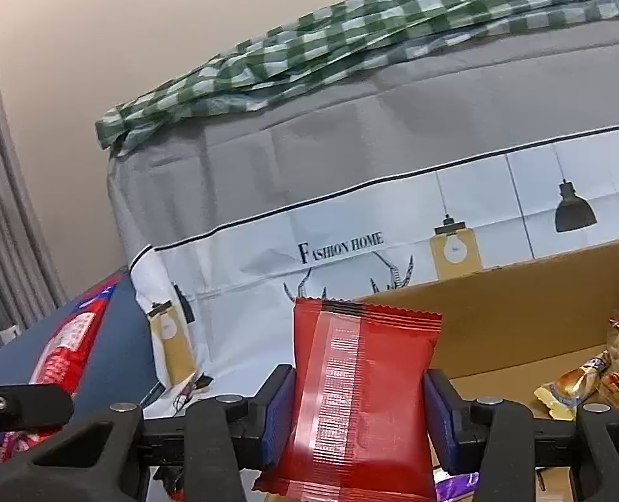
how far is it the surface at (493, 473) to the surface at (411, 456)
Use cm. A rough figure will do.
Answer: Somewhere around 5 cm.
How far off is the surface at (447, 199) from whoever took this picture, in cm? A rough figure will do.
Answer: I'd say 62 cm.
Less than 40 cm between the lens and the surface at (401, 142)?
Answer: No
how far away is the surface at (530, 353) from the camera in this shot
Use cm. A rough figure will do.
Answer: Around 41 cm.
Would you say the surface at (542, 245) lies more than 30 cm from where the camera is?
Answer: Yes
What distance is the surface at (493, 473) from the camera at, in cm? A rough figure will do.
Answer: About 7 cm from the camera.
